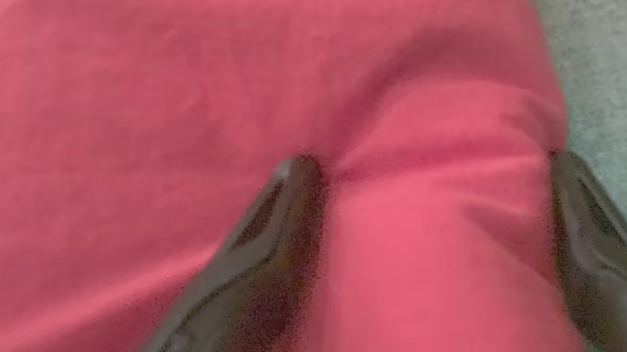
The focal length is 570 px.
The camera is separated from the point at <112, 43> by 11 cm.
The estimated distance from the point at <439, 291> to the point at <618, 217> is 3 cm.
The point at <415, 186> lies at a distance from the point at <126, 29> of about 6 cm.
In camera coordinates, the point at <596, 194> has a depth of 8 cm.
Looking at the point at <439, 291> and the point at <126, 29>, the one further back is the point at <126, 29>.
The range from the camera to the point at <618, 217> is 8 cm.
